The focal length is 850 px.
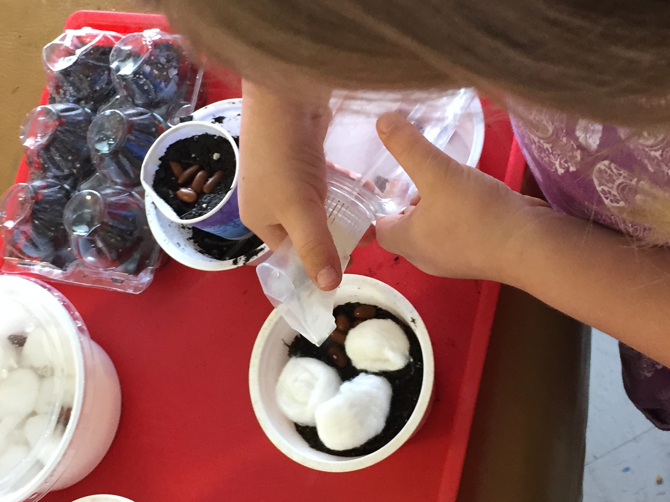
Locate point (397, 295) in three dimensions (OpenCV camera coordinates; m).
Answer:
(0.04, 0.03, 0.62)

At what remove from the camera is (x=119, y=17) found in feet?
2.50

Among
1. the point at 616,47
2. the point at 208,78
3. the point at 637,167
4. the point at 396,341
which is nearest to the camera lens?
the point at 616,47

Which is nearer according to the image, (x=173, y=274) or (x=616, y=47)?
(x=616, y=47)

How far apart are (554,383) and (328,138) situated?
0.25m

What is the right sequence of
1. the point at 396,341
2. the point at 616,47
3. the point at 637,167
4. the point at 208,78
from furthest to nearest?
the point at 208,78
the point at 396,341
the point at 637,167
the point at 616,47

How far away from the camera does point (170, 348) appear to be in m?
0.68

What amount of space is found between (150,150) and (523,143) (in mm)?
296

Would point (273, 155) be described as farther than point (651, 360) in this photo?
No

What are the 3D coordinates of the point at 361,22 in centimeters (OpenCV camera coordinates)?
(1, -8, 28)

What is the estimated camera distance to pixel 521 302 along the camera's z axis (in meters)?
0.63

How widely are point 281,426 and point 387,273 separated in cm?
14

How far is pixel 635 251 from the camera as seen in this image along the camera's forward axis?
57cm

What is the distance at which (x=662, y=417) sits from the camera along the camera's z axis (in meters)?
0.75

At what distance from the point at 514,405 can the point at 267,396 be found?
0.58ft

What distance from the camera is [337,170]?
0.67 metres

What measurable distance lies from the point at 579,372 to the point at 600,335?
21.1 inches

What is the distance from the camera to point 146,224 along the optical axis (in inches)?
27.3

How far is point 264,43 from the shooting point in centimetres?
31

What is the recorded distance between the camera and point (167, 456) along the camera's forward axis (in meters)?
0.66

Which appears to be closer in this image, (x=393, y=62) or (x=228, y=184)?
(x=393, y=62)

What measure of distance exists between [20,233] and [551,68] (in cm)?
55

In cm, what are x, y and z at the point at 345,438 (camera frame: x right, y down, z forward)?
(1, 13, 61)
